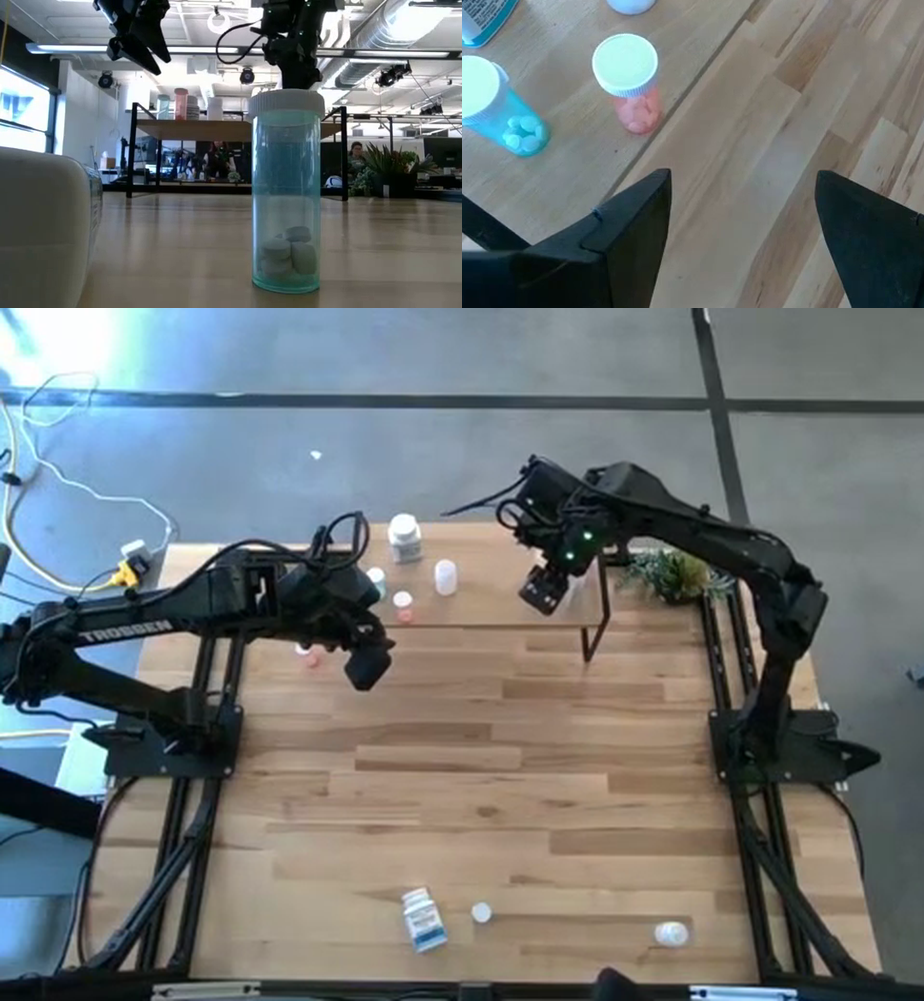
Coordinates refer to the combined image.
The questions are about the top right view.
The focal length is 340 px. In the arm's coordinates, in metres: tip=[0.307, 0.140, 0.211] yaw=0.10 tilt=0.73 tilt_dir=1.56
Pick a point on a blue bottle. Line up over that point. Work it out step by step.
Blue bottle: pixel (474, 102)
Where the gripper would land: (706, 235)
Gap right in the image ~ -0.100 m
Gap up in the image ~ 0.032 m
Image right, in the arm's axes = (cos(yaw), sin(yaw)) = (cos(0.10), sin(0.10)) = (0.995, 0.100)
Image up, in the arm's axes = (-sin(yaw), cos(yaw)) = (-0.100, 0.995)
Move = gap right * image right + gap up * image up = -0.100 * (0.995, 0.100) + 0.032 * (-0.100, 0.995) = (-0.103, 0.022) m
Target = tip + move = (0.307, 0.140) + (-0.103, 0.022) = (0.204, 0.162) m
Distance to move = sqrt((-0.103)**2 + 0.022**2) = 0.105 m
Lined up before the move (within 0.02 m)? 0.105 >= 0.02, so no
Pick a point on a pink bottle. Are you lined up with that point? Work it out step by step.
Pink bottle: pixel (627, 82)
Where the gripper would land: (706, 235)
Gap right in the image ~ -0.046 m
Gap up in the image ~ 0.044 m
Image right, in the arm's axes = (cos(yaw), sin(yaw)) = (cos(0.10), sin(0.10)) = (0.995, 0.100)
Image up, in the arm's axes = (-sin(yaw), cos(yaw)) = (-0.100, 0.995)
Move = gap right * image right + gap up * image up = -0.046 * (0.995, 0.100) + 0.044 * (-0.100, 0.995) = (-0.050, 0.039) m
Target = tip + move = (0.307, 0.140) + (-0.050, 0.039) = (0.257, 0.179) m
Distance to move = sqrt((-0.050)**2 + 0.039**2) = 0.063 m
Lined up (within 0.02 m)? 0.063 >= 0.02, so no
